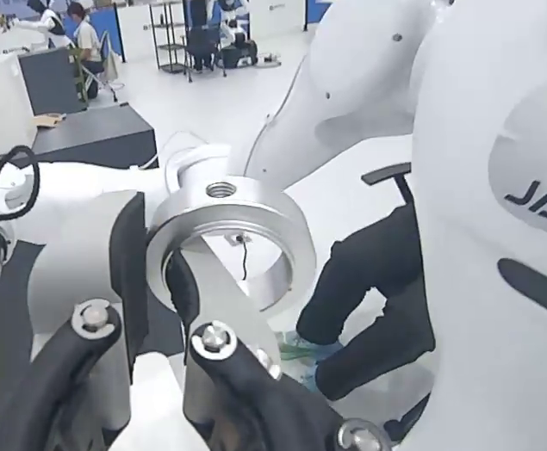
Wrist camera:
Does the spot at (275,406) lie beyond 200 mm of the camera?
No.
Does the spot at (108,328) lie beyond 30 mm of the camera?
Yes.
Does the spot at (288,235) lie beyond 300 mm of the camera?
No.
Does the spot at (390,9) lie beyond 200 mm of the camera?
Yes.
